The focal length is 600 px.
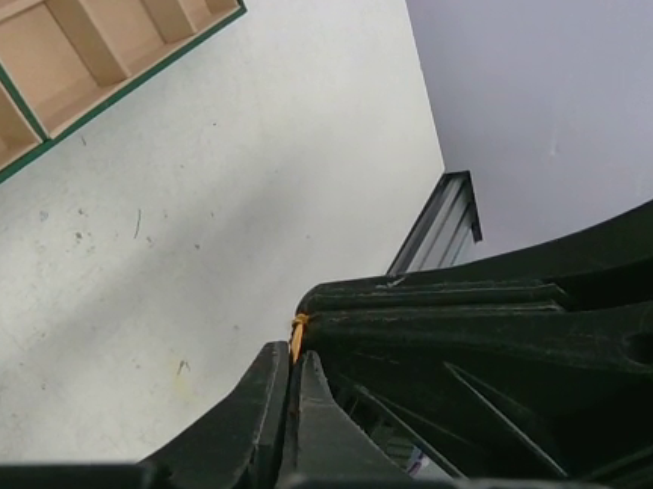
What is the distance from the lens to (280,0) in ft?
1.26

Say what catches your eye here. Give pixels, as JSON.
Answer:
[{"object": "tiny tan-gold ring", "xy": [300, 328]}]

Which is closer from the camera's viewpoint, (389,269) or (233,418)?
(233,418)

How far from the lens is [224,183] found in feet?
1.07

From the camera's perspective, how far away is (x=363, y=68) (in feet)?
1.58

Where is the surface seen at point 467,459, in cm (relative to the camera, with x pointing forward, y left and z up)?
(16.2, -3.9, -6.0)

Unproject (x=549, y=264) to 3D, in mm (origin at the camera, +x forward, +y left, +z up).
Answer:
(156, -58, -5)

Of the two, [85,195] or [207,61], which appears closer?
[85,195]

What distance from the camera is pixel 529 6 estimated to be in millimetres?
581

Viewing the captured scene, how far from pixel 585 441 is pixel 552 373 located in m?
0.02

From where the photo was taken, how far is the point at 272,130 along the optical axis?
37.0 centimetres

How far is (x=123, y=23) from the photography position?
266 millimetres

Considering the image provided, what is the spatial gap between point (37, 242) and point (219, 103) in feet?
0.45

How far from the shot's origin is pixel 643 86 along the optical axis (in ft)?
1.89

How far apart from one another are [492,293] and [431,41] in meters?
0.54

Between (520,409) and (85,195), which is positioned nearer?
(520,409)

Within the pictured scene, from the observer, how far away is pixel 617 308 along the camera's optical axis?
140mm

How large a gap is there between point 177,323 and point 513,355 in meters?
0.19
